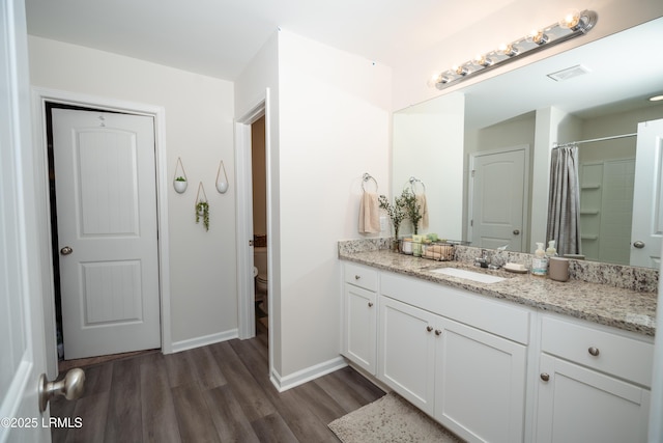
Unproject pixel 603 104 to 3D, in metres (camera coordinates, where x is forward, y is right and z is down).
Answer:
(1.46, 1.32, -0.57)

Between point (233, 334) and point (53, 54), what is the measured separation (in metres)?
2.57

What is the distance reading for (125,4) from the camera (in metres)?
1.72

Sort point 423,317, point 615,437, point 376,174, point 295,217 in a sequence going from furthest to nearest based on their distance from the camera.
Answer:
point 376,174 > point 295,217 > point 423,317 > point 615,437

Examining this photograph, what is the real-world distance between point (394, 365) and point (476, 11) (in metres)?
2.17

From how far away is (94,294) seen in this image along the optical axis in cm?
242

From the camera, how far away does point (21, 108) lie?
54 cm

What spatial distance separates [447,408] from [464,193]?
4.32ft

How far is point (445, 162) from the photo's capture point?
2223mm

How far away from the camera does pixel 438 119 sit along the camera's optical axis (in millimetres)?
2205

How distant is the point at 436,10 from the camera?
1.77 m

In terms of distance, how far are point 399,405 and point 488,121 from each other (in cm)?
187

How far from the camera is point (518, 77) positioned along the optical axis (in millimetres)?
1734

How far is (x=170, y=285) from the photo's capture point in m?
2.56

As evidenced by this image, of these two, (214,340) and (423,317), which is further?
(214,340)

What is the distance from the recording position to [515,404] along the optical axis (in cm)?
126

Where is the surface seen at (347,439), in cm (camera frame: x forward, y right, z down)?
(161, 9, 117)

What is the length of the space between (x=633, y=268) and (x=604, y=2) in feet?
4.02

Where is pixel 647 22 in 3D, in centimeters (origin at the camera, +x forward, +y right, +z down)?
(130, 136, -86)

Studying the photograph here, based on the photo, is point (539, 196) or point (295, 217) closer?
point (539, 196)

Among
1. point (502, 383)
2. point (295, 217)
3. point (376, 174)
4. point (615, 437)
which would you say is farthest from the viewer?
point (376, 174)

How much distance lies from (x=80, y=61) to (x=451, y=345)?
10.1ft

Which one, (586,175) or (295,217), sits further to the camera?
(295,217)
